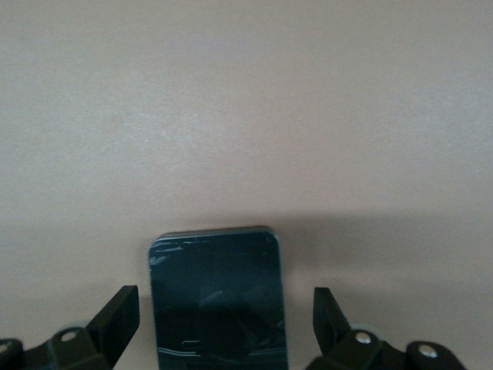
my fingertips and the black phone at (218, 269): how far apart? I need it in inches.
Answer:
0.6 in
